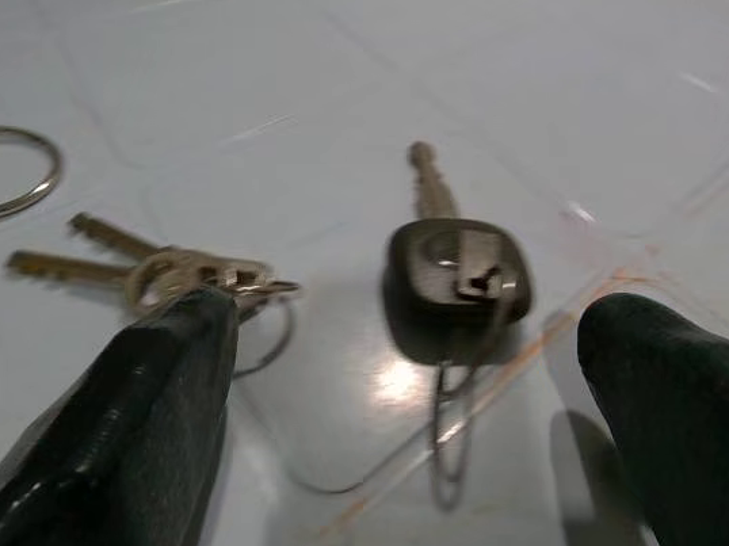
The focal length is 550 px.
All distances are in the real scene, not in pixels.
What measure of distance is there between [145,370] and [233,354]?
35 millimetres

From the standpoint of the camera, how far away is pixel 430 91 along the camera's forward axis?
0.20 metres

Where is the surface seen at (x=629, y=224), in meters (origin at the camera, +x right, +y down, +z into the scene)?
(0.073, -0.014, 0.153)

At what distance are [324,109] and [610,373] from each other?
0.14 m

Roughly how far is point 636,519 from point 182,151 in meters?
0.15

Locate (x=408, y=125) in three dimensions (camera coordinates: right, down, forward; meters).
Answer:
(0.015, -0.049, 0.185)

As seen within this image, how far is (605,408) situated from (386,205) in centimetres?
8.1

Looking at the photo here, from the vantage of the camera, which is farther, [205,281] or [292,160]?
[292,160]

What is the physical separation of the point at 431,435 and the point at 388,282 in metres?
0.04

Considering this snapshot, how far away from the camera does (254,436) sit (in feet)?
0.34

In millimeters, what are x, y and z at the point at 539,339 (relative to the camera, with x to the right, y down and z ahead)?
(39, 15, 122)

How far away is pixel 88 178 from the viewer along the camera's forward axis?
15.7 cm

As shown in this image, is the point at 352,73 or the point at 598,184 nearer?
the point at 598,184

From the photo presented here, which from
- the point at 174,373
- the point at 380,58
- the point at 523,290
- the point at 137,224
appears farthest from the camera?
the point at 380,58

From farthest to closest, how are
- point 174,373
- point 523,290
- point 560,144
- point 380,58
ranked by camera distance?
point 380,58
point 560,144
point 523,290
point 174,373

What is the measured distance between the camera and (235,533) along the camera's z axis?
3.64 inches

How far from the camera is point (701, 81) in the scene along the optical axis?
218 millimetres

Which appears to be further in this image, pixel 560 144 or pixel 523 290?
pixel 560 144

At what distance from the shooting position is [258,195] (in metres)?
0.15

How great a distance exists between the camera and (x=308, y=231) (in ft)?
0.47

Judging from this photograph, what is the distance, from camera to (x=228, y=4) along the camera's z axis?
0.25 metres

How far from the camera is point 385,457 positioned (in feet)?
0.34

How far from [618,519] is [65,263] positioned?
0.424 feet
